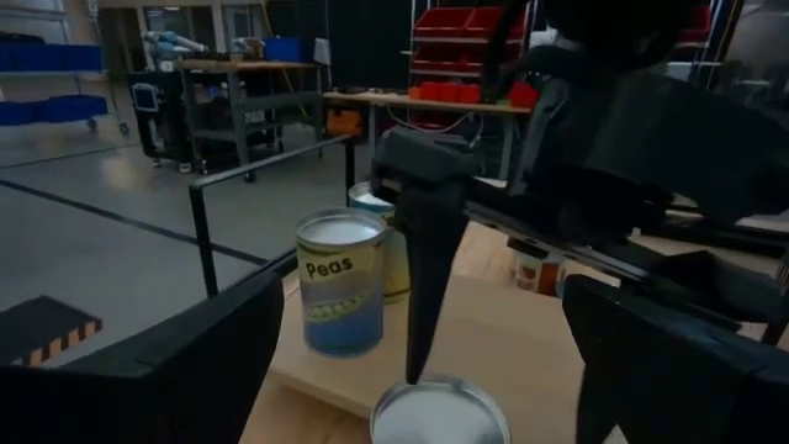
Q1. How much length does the can near <338, 233> have?
a) 6 cm
b) 12 cm
A1. b

Q2. Not the length, the width: how wide is the can near <338, 233>?
a) 4 cm
b) 2 cm
c) 6 cm
A2. c

Q3. Checking: how far is the can near <338, 233> from my camera right now?
a) 30 cm
b) 62 cm
c) 130 cm
d) 14 cm
A3. a

